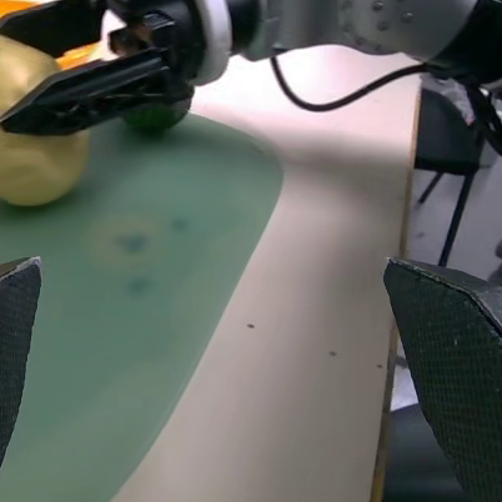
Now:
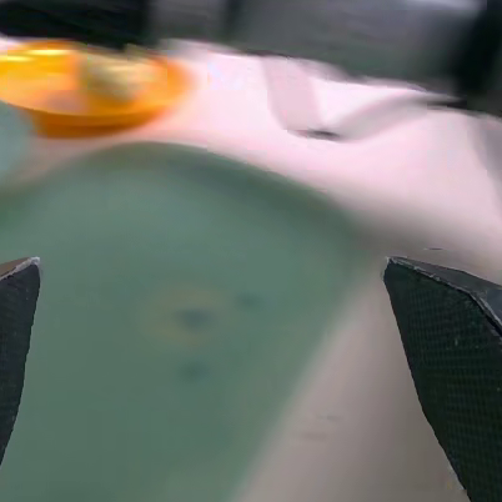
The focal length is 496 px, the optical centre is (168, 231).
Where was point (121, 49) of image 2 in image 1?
moved
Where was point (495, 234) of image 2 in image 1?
[391, 153]
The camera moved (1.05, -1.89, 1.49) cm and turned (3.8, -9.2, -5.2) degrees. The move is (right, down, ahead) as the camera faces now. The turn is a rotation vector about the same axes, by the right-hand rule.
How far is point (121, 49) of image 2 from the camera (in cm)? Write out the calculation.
Match in image 1: it moved, so can't triangulate
Depth by eye ~ 27.1 cm
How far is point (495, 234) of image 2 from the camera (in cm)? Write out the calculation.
Match in image 1: (391, 153)
Lens distortion: small
Without the rotation = (391, 153) rotated by (-3.8, 9.2, 5.2) degrees = (498, 207)
Disparity in y = 207 - 234 = -27 px
Pixels from centre = 207 - 231 = -24 px
Depth = (focal length * move down - pixels from centre * move ahead) / disparity = (496 * (-1.89) - (-24) * 1.49) / (-27) = (-937.44 - (-35.76)) / (-27) = -901.68 / (-27) = 33.4 cm
